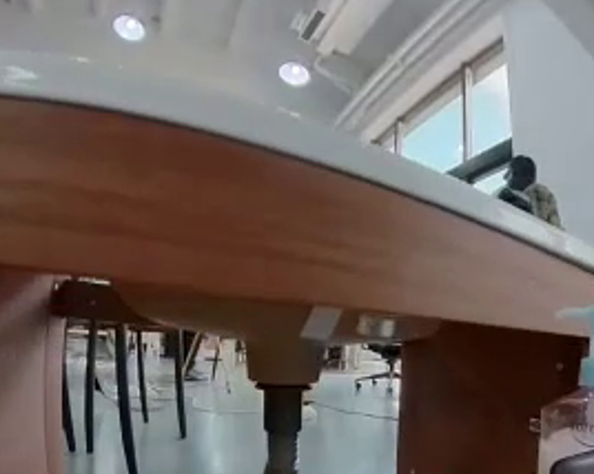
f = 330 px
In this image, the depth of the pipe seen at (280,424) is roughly 29.9 centimeters.
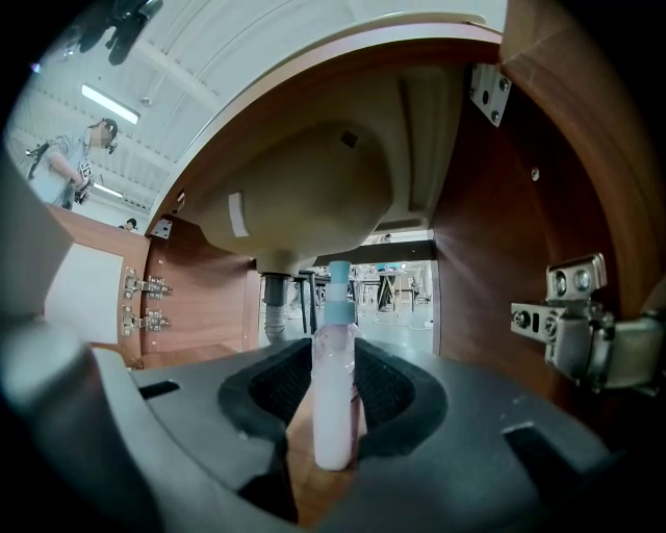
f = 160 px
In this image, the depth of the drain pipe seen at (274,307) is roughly 24.7 centimeters.
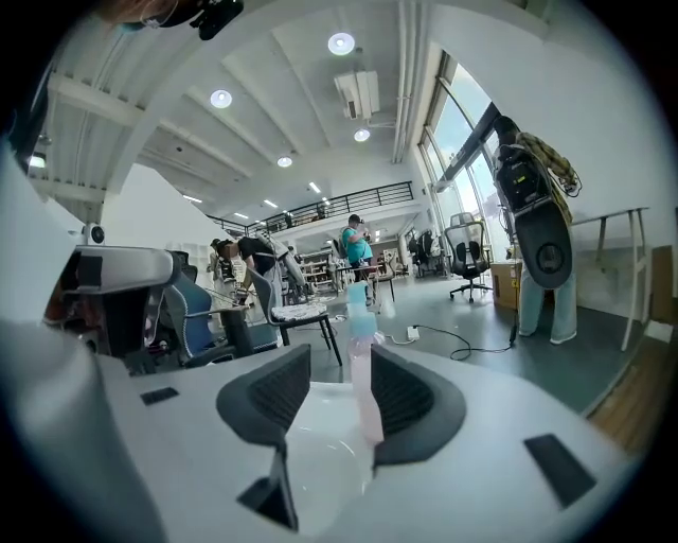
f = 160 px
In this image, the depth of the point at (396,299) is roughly 262.9 centimeters.
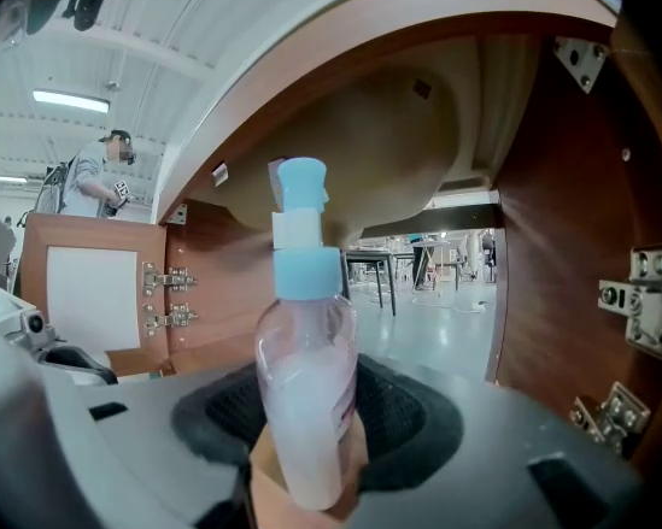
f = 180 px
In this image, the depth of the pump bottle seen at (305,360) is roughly 6.3 centimeters.
